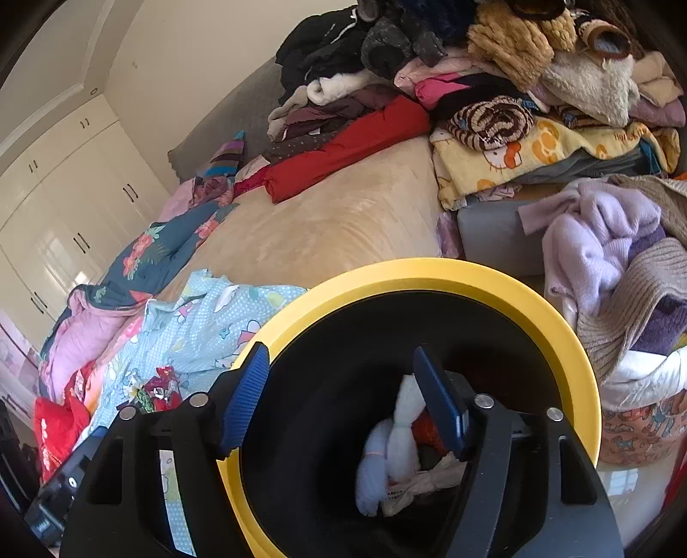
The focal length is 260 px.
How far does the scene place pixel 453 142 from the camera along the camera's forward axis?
0.55 metres

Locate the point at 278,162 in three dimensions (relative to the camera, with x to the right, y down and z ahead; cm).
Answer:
(-19.1, -36.1, 72.5)

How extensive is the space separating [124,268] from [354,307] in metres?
1.14

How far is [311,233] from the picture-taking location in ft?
1.49

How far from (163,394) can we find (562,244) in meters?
0.58

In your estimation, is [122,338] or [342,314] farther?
[122,338]

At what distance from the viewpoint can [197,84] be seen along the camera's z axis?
1381mm

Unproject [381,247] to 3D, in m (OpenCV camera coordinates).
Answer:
(0.065, -0.056, 0.422)

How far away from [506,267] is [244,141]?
1.58m

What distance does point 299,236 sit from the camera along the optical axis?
1.558 ft

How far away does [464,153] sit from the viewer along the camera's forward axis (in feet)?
1.74

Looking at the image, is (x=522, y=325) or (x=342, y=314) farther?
(x=342, y=314)

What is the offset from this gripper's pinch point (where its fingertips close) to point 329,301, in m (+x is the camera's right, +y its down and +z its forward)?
(-0.012, -0.019, 0.103)

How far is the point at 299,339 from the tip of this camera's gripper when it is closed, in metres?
0.11

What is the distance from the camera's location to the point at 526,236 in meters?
0.51

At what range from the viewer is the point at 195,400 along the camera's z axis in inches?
2.77

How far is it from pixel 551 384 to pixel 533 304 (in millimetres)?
57

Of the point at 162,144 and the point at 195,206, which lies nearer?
the point at 195,206

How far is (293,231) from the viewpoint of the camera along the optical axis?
51.4 centimetres

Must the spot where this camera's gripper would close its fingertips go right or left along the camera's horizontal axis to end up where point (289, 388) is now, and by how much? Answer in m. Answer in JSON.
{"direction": "left", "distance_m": 0.047}

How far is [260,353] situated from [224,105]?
186.5 centimetres

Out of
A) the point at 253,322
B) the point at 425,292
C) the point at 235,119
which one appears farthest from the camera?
the point at 235,119

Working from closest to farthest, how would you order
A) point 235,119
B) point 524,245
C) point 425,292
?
point 425,292 → point 524,245 → point 235,119

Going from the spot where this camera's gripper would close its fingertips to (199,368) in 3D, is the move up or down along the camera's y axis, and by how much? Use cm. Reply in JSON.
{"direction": "down", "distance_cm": 8.1}

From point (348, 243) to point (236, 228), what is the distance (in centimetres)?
53.8

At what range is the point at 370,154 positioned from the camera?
2.050 feet

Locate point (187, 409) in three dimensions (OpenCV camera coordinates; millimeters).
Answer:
(-49, 40, 66)
